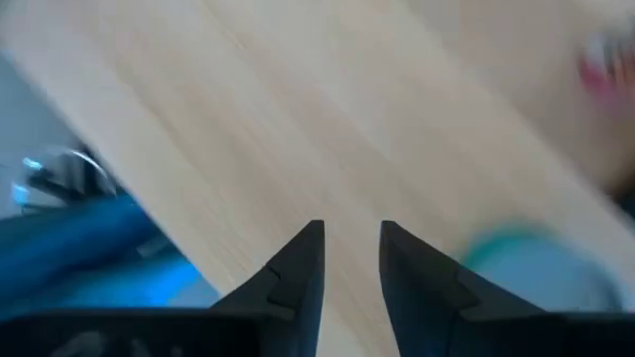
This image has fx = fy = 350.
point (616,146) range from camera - 28.0cm
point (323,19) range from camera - 18.3cm
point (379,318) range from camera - 19.9cm
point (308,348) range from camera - 6.5cm
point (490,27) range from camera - 29.1cm
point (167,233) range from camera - 22.6cm
